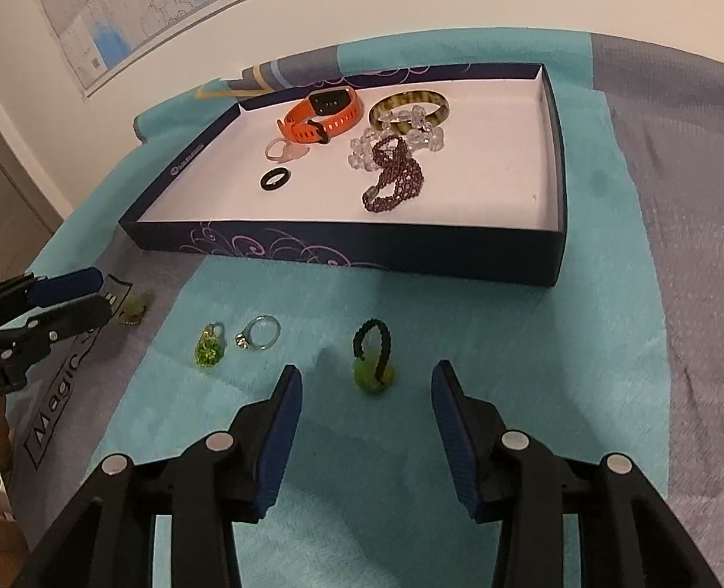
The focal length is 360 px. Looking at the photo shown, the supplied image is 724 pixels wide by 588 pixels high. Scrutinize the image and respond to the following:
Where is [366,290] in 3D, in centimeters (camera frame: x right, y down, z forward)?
(0.2, -0.2, 16.6)

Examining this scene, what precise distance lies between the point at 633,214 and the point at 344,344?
0.518ft

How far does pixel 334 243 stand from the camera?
0.163m

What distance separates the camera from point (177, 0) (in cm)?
31.5

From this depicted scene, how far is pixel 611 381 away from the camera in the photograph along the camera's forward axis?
0.105m

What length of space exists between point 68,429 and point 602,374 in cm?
28.7

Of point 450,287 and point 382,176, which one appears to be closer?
point 450,287

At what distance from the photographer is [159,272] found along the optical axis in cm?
22.9

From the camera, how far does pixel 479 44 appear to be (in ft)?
0.855

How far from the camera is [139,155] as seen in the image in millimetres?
464

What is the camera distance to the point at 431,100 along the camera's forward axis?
0.258m

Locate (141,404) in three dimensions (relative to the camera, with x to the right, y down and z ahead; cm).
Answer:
(-11.8, 6.0, 16.2)

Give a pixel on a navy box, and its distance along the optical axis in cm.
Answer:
(340, 248), 16.5 cm

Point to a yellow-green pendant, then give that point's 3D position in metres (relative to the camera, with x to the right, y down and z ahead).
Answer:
(136, 310), at (-0.151, 0.012, 0.208)

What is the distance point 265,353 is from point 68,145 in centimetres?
106.0

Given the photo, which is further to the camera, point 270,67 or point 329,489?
point 270,67

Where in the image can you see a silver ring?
(260, 334)

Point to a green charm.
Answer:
(210, 348)

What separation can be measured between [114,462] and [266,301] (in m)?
0.122

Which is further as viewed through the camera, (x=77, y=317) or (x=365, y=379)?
(x=77, y=317)

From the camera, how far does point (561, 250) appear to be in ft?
0.389
